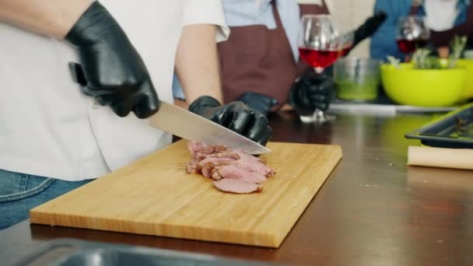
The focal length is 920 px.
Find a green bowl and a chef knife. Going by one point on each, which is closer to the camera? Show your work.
Green bowl: pixel (423, 85), depth ≈ 196.5 cm
Chef knife: pixel (189, 124), depth ≈ 139.0 cm
Compare the depths: 139.0 < 196.5
Closer to the camera: chef knife
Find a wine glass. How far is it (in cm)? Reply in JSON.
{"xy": [319, 49], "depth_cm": 185.1}
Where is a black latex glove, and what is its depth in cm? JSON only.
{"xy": [234, 117], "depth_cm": 144.3}
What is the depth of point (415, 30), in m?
2.422
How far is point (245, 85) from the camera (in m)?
1.957
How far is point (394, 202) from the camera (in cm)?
124.2
